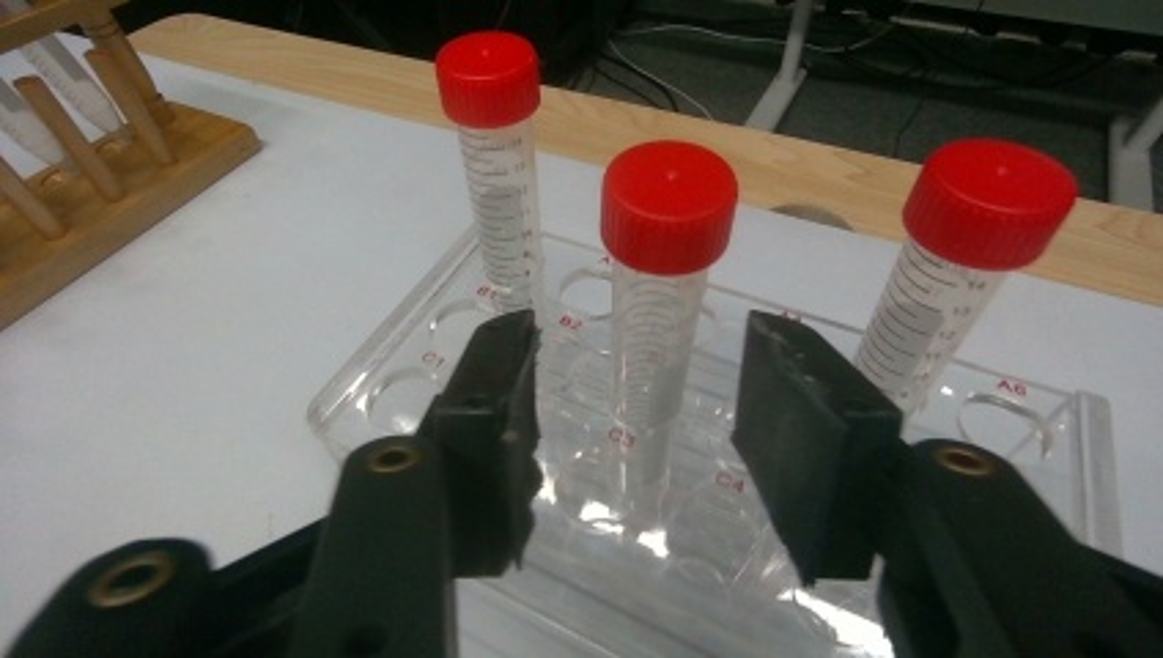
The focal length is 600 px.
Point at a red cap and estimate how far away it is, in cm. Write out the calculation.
Pixel: (667, 185)
Opposite edges: (602, 208), (733, 208)
Size in the image = 733 − 602 = 131 px
Physical size ≈ 1.9 cm
Depth = focal length × physical size ÷ size in the image = 600 × 1.9 ÷ 131 = 8.7 cm
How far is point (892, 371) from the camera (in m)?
0.117
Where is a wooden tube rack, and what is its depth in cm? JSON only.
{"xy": [86, 204], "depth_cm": 27.6}
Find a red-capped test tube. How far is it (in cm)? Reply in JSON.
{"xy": [994, 190], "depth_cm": 8.7}
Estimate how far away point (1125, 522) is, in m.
0.181
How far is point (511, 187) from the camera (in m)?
0.135
